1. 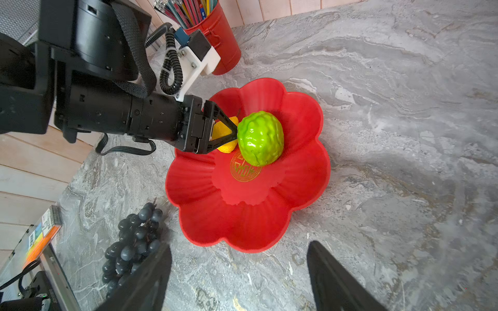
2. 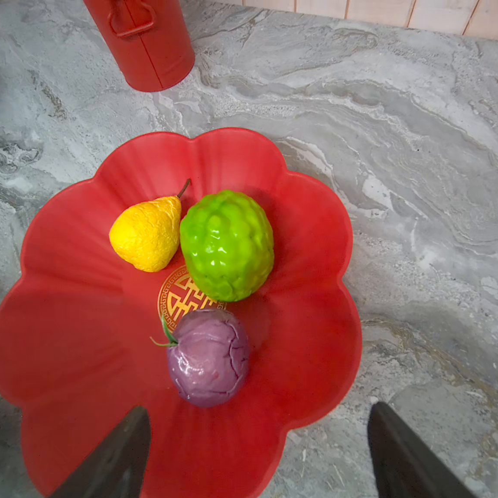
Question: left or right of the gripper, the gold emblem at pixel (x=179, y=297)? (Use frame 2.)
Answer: From what I can see, left.

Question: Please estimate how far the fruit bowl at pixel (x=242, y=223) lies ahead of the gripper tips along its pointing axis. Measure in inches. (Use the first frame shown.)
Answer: Approximately 4.3 inches.

